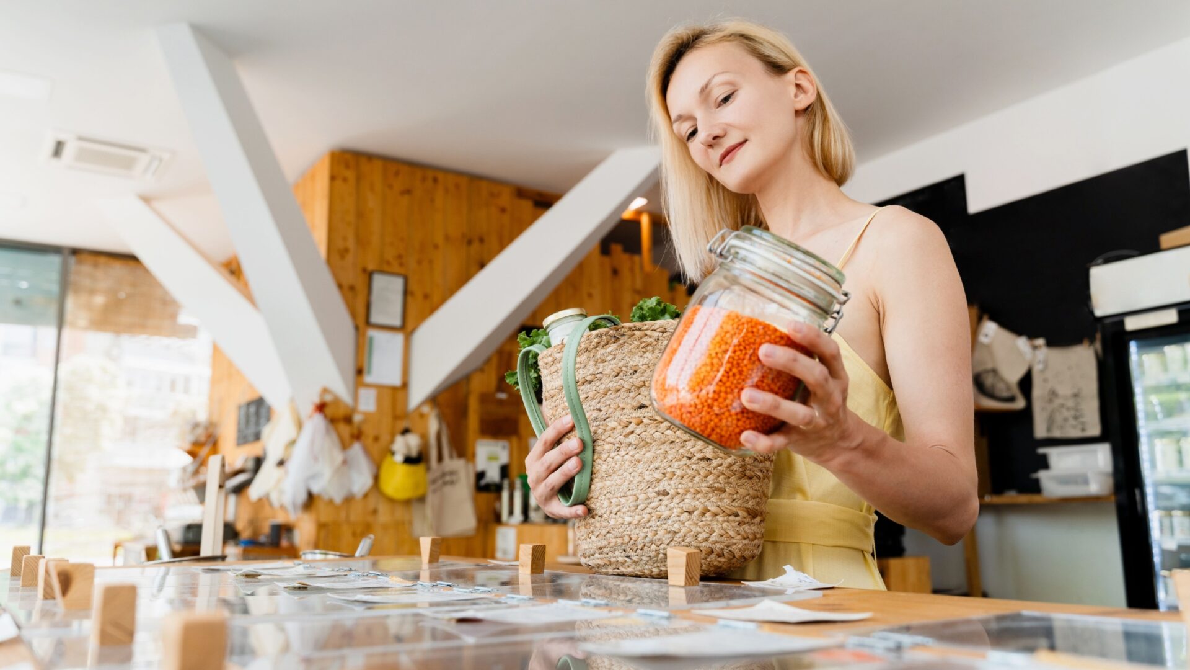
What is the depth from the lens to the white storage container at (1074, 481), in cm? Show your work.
Edge pixels: (1038, 483), (1113, 483)
Physical span across the view ≈ 30.6 cm
Span in the image = 1113 − 1038 = 75 px
Focal length ≈ 930 px
Depth = focal length × physical span ÷ span in the image = 930 × 30.6 ÷ 75 = 379.4 cm
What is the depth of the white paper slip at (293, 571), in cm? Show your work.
Edge pixels: (238, 570), (352, 570)
Physical span across the view ≈ 11.1 cm
Span in the image = 352 − 238 = 114 px
Depth = focal length × physical span ÷ span in the image = 930 × 11.1 ÷ 114 = 90.6 cm
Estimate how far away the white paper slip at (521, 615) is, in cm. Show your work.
Edge pixels: (444, 616), (620, 613)
Physical span across the view ≈ 10.5 cm
Span in the image = √((620 − 444)² + (616 − 613)²) = 176 px
Depth = focal length × physical span ÷ span in the image = 930 × 10.5 ÷ 176 = 55.5 cm
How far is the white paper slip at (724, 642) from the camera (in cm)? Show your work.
Edge pixels: (582, 644), (835, 644)
Physical span across the view ≈ 12.0 cm
Span in the image = 835 − 582 = 253 px
Depth = focal length × physical span ÷ span in the image = 930 × 12.0 ÷ 253 = 44.1 cm
